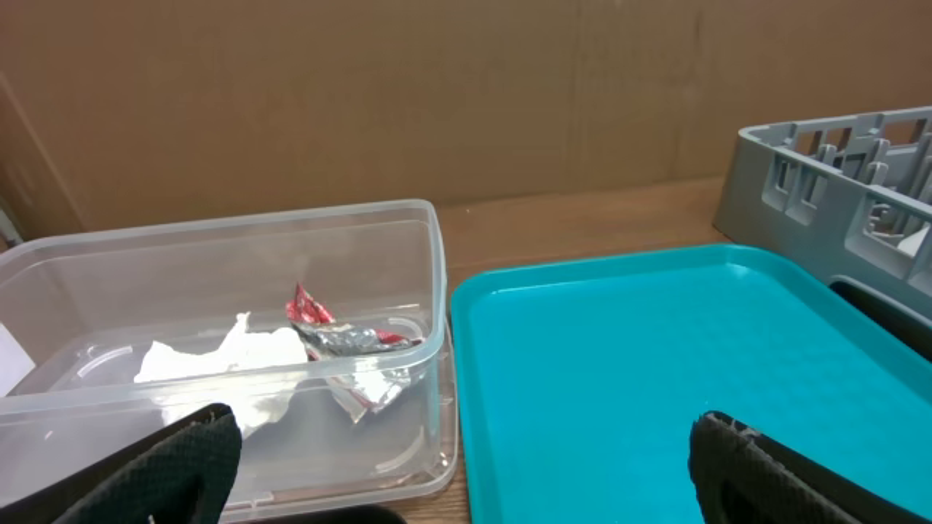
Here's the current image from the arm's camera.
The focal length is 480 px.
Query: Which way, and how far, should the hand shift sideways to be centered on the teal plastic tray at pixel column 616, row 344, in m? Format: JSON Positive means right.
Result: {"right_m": 0.114}
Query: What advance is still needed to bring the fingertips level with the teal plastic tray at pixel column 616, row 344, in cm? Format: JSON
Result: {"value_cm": 22.6}
